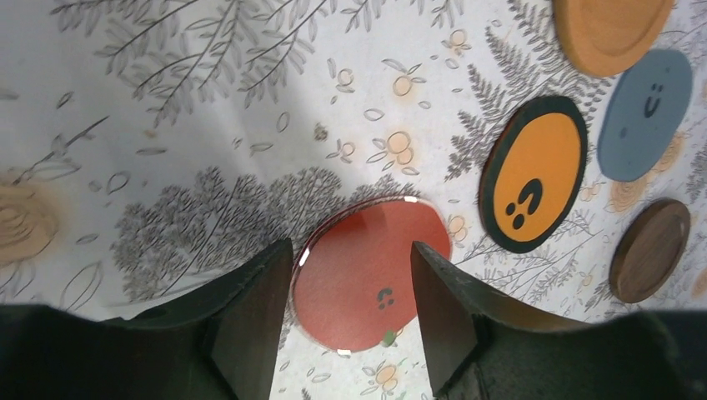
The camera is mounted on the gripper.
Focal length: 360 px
Question: Pushing it toward the image centre, which direction does the tan wooden coaster located at (651,246) go: left or right?
[A] left
[B] right
Answer: A

Question: Is a leftward sweep from the image centre the one that risks meeting the grey-blue coaster located at (649,102)?
[A] yes
[B] no
Answer: B

Question: With the camera held level facing south, which way from centre lies the grey-blue coaster located at (649,102), east or west?
[A] west
[B] east
Answer: A

